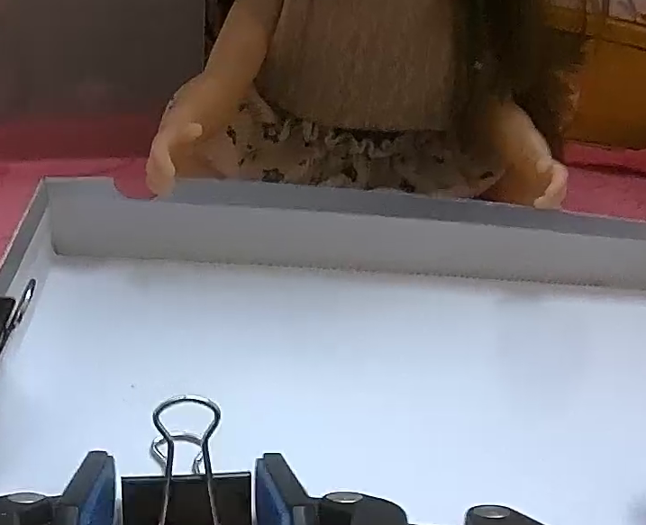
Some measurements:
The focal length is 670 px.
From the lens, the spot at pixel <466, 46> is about 0.289 m away.
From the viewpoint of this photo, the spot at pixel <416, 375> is 0.228 m away.
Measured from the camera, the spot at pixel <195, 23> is 0.333 m away.
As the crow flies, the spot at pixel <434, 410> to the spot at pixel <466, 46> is 0.164 m.
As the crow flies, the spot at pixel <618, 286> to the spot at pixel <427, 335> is 0.110 m.
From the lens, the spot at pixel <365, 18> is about 0.278 m away.
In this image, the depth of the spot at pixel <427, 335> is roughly 0.246 m.
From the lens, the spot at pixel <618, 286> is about 0.291 m away.
